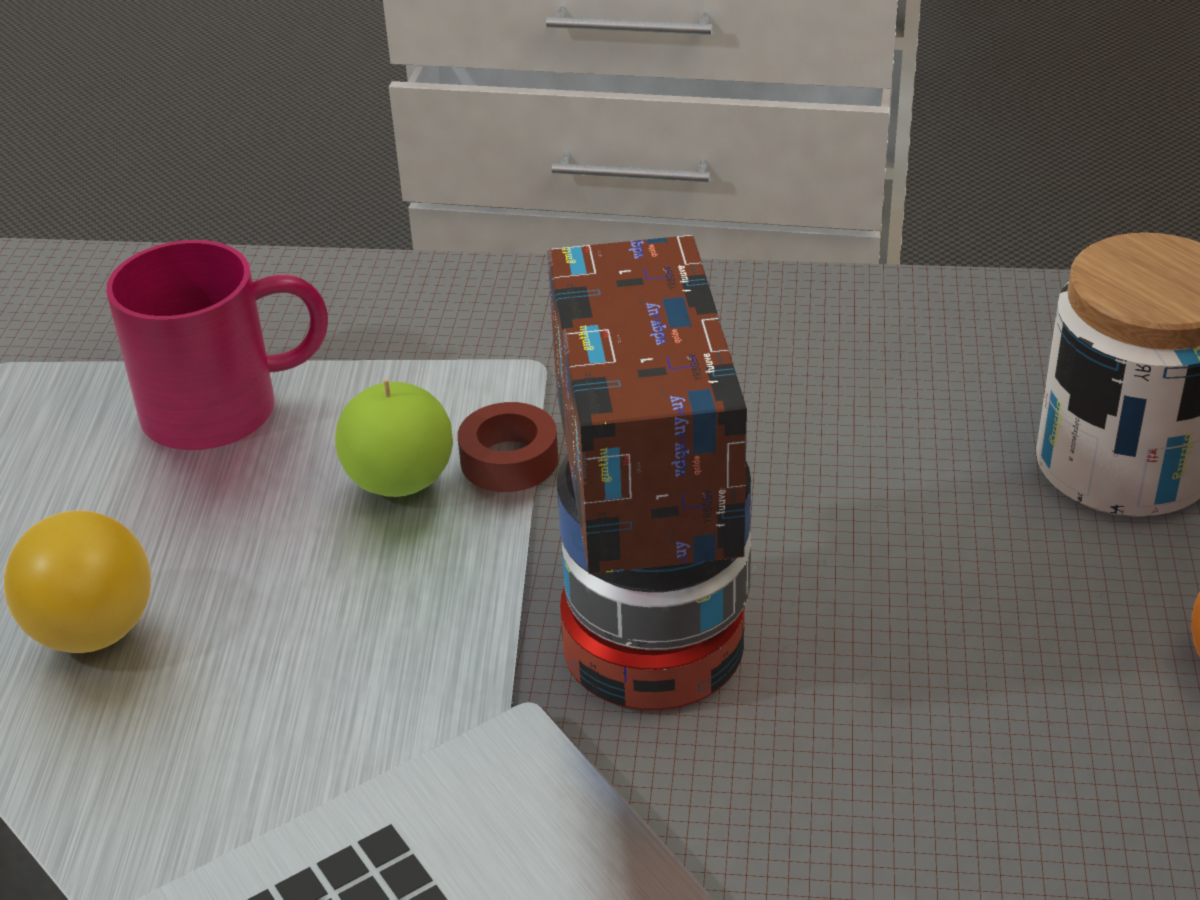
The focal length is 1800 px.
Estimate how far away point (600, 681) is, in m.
0.814
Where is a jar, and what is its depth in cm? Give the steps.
Position in the image: (1126, 378)
Edge pixels: (1118, 235), (1118, 515)
Span in the image = 515 - 235 = 280 px
Actual span ≈ 13.9 cm
Depth = focal length · actual span / span in the image = 1800 · 13.9 / 280 = 89.4 cm
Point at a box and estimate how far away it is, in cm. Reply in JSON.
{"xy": [647, 405], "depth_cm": 69.5}
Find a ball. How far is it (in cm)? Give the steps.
Position in the image: (77, 581)
Edge pixels: (77, 510), (77, 652)
Span in the image = 652 - 510 = 142 px
Actual span ≈ 6.5 cm
Depth = focal length · actual span / span in the image = 1800 · 6.5 / 142 = 82.4 cm
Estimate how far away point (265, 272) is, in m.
1.113
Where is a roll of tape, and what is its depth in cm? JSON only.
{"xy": [508, 463], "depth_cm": 92.6}
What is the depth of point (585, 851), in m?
0.741
